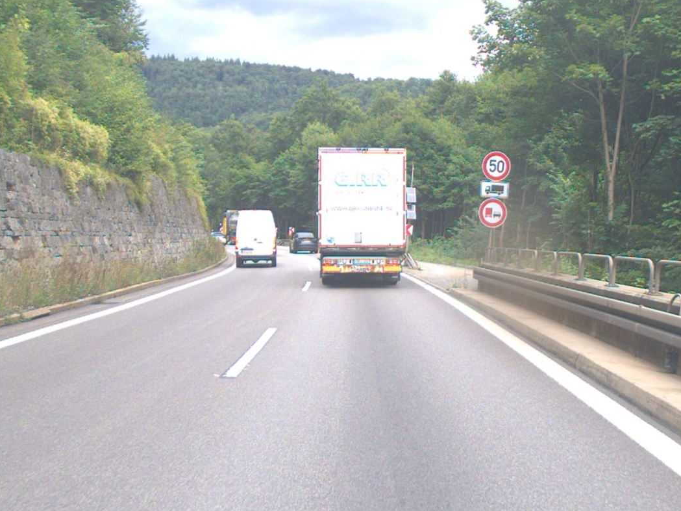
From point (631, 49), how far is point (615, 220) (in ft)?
15.0

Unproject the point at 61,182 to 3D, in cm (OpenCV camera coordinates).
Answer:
(-717, -181, 2750)

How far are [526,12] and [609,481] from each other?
79.1ft

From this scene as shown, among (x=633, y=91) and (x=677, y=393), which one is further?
(x=633, y=91)

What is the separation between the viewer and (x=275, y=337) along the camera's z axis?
52.7ft

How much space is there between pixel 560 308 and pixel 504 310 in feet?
6.83

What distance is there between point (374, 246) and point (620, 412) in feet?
68.0

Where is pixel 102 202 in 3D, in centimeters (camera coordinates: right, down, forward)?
(-712, -151, 3199)

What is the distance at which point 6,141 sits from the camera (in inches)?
925

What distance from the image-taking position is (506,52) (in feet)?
96.6

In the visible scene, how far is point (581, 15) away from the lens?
30.0 meters

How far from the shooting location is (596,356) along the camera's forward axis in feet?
39.2

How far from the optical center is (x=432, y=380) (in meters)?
11.2

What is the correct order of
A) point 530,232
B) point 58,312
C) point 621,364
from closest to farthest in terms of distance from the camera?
1. point 621,364
2. point 58,312
3. point 530,232

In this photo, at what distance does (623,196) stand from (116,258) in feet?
54.3

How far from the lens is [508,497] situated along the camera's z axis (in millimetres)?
6269

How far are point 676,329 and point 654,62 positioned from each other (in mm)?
23800

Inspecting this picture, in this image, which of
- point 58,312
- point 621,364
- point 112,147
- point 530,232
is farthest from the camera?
point 530,232

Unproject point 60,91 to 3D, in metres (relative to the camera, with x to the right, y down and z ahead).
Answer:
(-8.82, -4.94, 33.57)

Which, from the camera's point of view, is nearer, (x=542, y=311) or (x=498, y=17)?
(x=542, y=311)

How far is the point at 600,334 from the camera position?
14324 millimetres

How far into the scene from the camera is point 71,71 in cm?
3661

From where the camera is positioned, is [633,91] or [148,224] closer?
[633,91]
